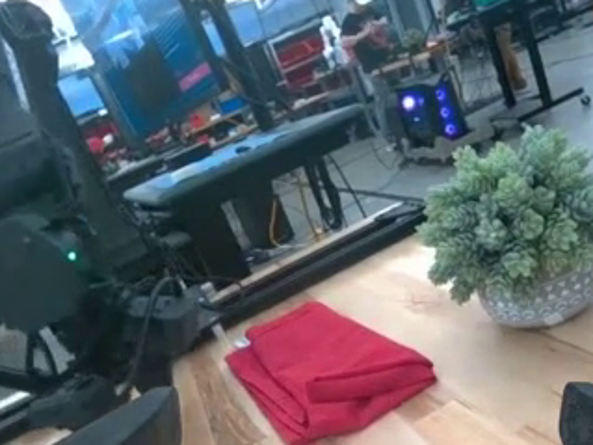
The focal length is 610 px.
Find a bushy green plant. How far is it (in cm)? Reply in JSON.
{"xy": [521, 224], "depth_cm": 40.4}
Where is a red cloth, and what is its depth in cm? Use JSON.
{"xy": [331, 386], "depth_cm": 46.3}
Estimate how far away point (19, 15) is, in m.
0.57
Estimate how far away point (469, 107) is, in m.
4.47
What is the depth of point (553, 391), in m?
0.40
